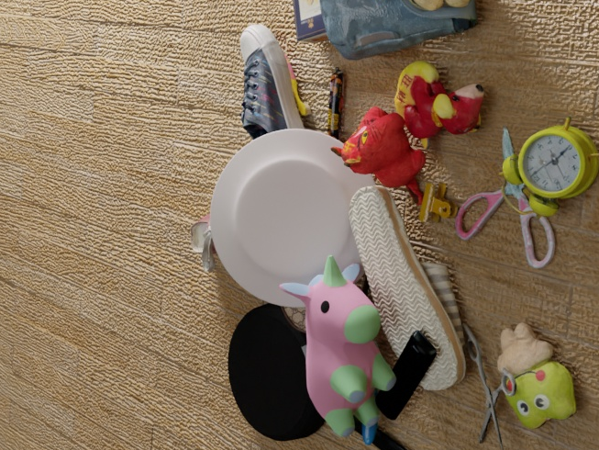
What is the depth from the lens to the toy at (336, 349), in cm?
108.4
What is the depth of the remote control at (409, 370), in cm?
105.9
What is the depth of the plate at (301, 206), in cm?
113.9
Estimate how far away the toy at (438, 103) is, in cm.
103.9
